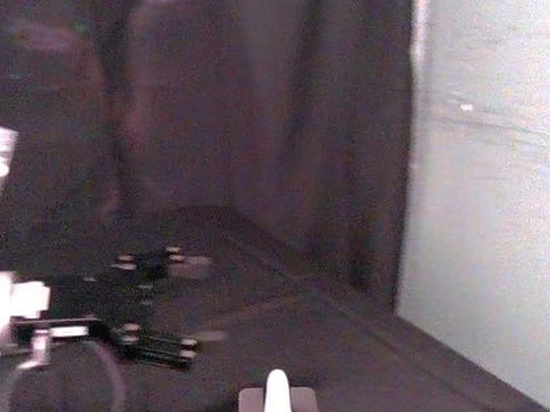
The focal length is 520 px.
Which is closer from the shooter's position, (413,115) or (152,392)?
(152,392)

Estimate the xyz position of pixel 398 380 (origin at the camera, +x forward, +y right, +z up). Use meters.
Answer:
(0.488, 0.114, -0.163)

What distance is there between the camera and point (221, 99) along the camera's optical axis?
33.53 inches

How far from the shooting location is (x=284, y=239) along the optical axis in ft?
3.14

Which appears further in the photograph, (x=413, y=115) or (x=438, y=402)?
(x=413, y=115)

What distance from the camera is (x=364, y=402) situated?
1.516ft

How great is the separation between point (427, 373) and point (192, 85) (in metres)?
0.56

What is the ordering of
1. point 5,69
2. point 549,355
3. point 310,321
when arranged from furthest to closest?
point 549,355 > point 5,69 > point 310,321

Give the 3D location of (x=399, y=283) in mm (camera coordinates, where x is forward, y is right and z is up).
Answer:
(984, 231, -144)

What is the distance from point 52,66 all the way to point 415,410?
63.8 cm

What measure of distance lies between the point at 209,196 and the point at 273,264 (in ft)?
0.84

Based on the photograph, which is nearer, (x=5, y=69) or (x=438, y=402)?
(x=438, y=402)

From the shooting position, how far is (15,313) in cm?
35.5

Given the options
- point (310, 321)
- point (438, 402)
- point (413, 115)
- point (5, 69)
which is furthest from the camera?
point (413, 115)

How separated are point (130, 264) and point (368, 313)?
0.29m

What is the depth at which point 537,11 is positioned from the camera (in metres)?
0.70

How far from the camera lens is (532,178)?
2.472 ft

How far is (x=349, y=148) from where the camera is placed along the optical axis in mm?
910

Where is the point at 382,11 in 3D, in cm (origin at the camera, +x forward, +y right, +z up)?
(82.1, 16.6, 30.3)

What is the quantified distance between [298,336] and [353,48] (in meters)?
0.50

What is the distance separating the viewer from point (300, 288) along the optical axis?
0.65m

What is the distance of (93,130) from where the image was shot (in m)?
0.79

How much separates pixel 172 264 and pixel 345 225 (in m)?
0.56
